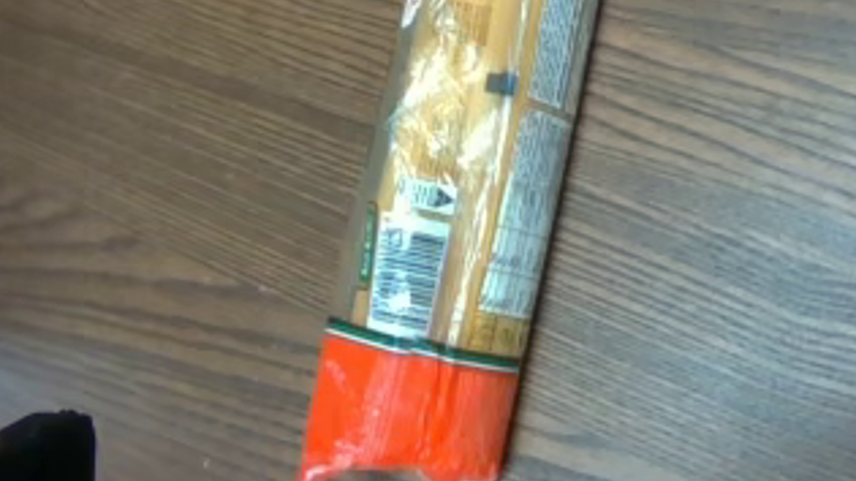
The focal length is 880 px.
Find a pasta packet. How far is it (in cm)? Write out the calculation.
Location: (474, 134)
Edge pixels: (377, 125), (564, 163)
Size in pixels = sqrt((564 - 377)**2 + (163 - 125)**2) = 191 px
Actual size ~ 7.6 cm
Depth = focal length * actual size / size in pixels = 880 * 7.6 / 191 = 35.0 cm
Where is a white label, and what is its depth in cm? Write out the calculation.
Location: (547, 131)
Edge pixels: (504, 316), (549, 115)
Size in pixels = sqrt((549 - 504)**2 + (316 - 115)**2) = 206 px
Actual size ~ 8.2 cm
Depth = focal length * actual size / size in pixels = 880 * 8.2 / 206 = 35.0 cm
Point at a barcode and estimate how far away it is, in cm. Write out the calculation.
Location: (414, 240)
Edge pixels: (396, 335), (415, 220)
Size in pixels = sqrt((415 - 396)**2 + (335 - 220)**2) = 117 px
Actual size ~ 4.3 cm
Depth = focal length * actual size / size in pixels = 880 * 4.3 / 117 = 32.3 cm
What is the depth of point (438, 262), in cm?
32.9
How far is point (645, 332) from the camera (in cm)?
34.6
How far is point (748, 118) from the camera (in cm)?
34.9
